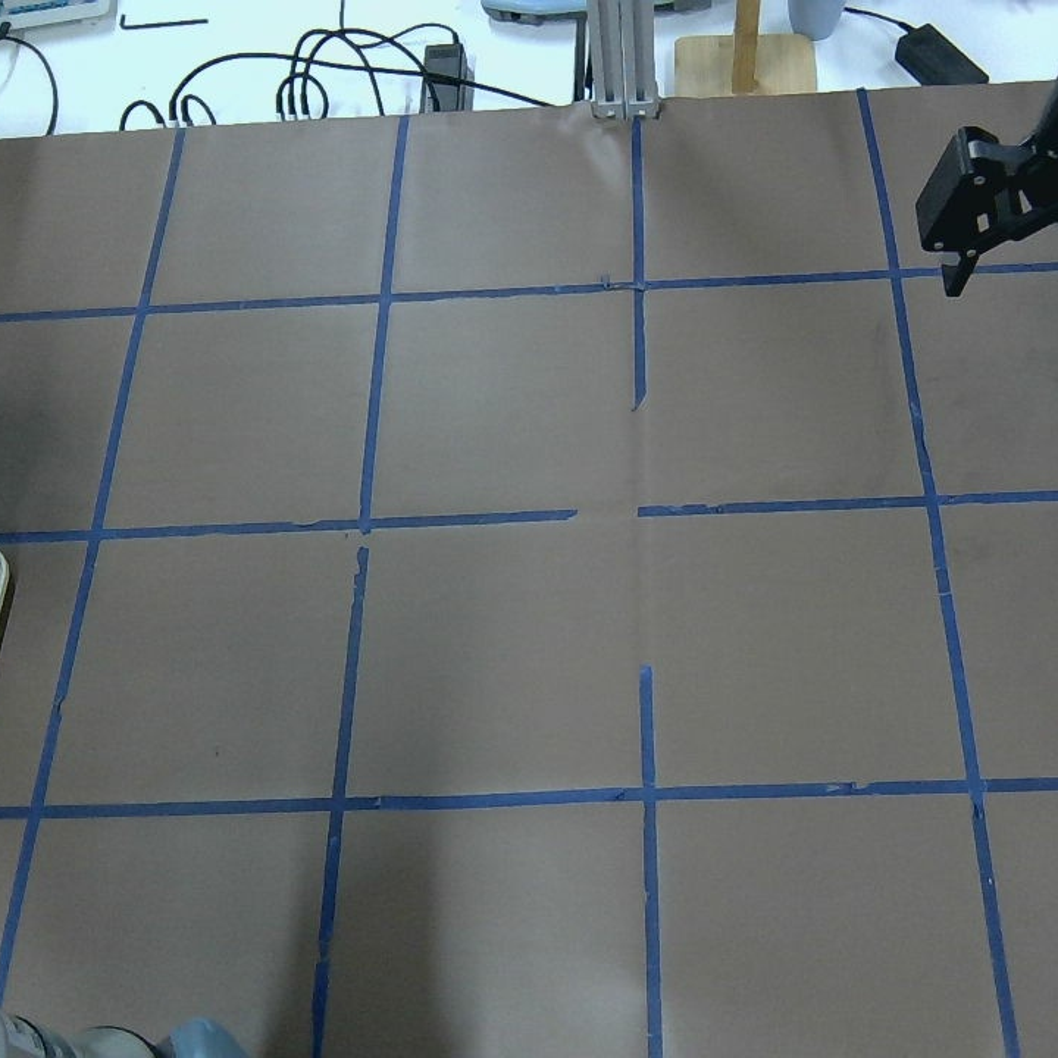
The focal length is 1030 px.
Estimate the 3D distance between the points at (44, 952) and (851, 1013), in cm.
59.1
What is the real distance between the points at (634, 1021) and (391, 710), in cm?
29.8
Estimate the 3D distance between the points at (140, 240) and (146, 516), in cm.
31.9
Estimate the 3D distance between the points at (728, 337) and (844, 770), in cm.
40.5
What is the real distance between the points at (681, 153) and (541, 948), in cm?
75.9
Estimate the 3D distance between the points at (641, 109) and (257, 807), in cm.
75.7
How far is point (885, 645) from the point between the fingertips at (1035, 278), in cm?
35.1
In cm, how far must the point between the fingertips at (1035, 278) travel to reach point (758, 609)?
36.3
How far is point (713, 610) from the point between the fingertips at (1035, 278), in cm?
37.8
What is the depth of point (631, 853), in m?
0.770
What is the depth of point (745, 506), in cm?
87.7
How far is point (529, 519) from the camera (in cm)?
88.3
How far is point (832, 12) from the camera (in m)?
1.174
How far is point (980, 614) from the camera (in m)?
0.832
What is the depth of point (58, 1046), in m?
0.469
